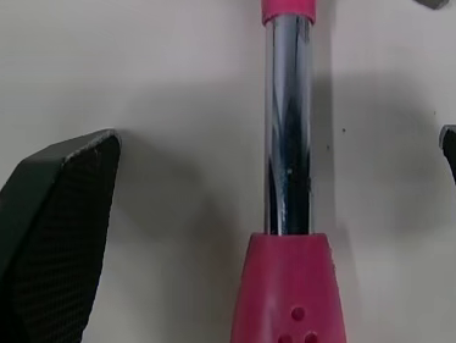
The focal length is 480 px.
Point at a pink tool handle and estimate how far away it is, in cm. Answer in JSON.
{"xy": [289, 342], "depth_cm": 8.7}
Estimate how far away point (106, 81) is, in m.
0.10
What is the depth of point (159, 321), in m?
0.10
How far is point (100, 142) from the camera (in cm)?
8.7
